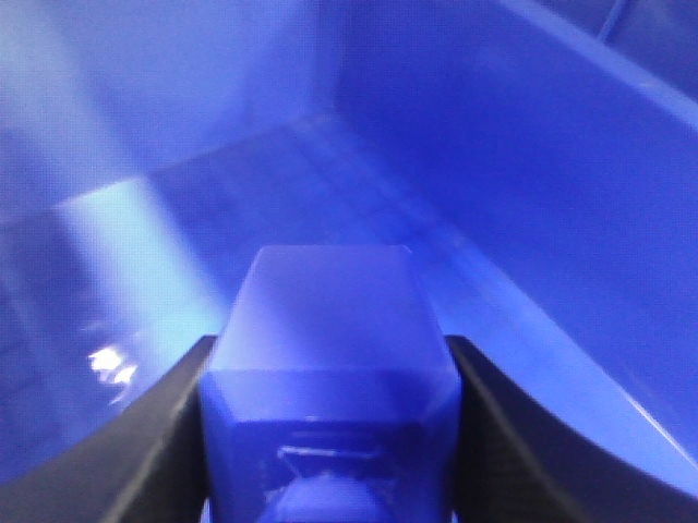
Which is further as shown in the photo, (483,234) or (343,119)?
(343,119)

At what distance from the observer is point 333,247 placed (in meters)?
0.143

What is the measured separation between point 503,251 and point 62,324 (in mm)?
276

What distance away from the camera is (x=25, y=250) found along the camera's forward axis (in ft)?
1.136

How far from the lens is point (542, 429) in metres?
0.080

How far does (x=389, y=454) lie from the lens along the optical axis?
8.5cm

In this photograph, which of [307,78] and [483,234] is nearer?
[483,234]

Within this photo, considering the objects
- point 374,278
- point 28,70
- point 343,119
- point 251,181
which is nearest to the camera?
point 374,278

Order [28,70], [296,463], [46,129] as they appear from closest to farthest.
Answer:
[296,463], [28,70], [46,129]

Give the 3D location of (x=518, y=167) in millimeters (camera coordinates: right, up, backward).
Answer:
(108, 41, -317)

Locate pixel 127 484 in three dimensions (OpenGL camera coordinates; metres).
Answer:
(-0.026, -0.031, -0.068)

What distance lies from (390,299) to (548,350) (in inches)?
10.33

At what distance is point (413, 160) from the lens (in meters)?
0.393

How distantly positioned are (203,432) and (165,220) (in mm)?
297

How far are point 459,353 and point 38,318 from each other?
294mm

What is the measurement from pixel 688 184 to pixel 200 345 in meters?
0.234

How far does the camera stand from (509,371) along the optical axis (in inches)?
12.92

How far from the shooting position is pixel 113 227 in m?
0.366

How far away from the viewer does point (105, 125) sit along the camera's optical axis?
0.335m

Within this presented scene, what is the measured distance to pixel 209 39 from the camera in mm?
338

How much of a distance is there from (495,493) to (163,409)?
0.176 feet

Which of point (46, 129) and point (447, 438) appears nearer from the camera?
point (447, 438)

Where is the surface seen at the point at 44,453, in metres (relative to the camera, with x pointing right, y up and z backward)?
(-0.146, -0.109, -0.272)
